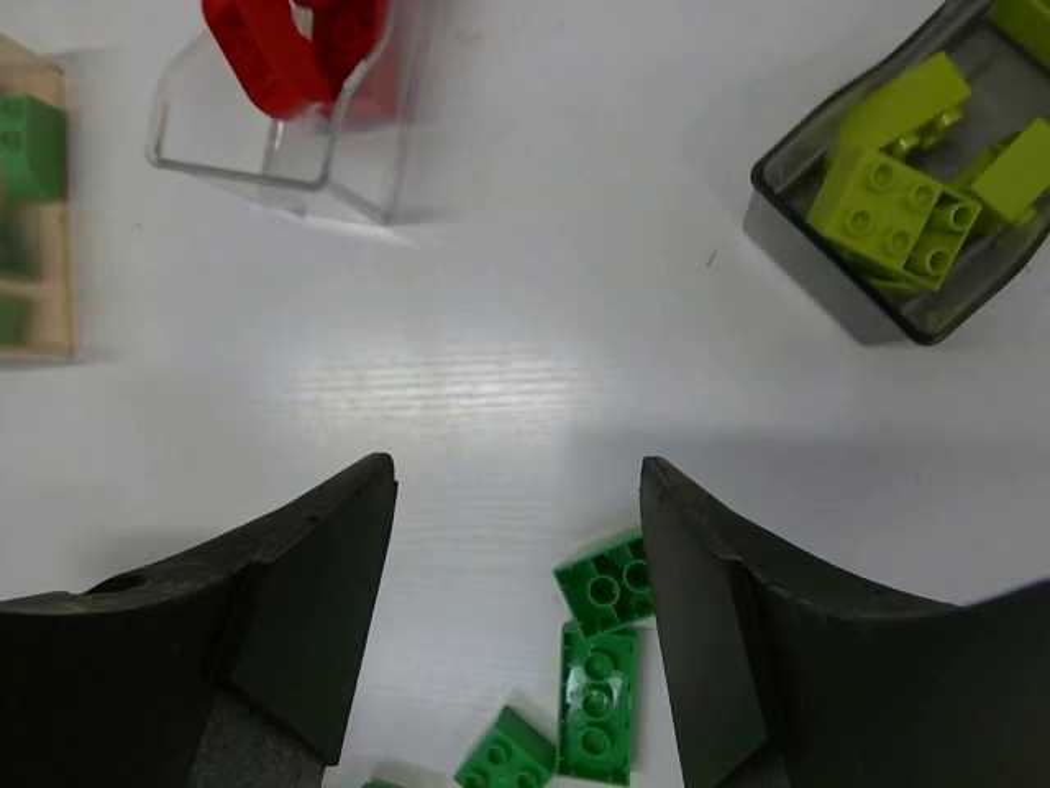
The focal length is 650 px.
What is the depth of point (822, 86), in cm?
26.4
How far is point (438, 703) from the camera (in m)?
0.293
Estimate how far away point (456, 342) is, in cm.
29.2
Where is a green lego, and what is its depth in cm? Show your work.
Location: (607, 591)
Edge pixels: (596, 552), (627, 624)
Size in the image = √((627 - 596)² + (624 - 552)²) = 78 px
Physical size ≈ 3.1 cm
Depth = focal length · physical size / size in the image = 650 · 3.1 / 78 = 25.8 cm
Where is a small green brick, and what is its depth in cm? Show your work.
Location: (906, 115)
Edge pixels: (852, 148), (965, 82)
Size in the image = √((965 - 852)² + (148 - 82)²) = 131 px
Physical size ≈ 4.4 cm
Depth = focal length · physical size / size in the image = 650 · 4.4 / 131 = 21.8 cm
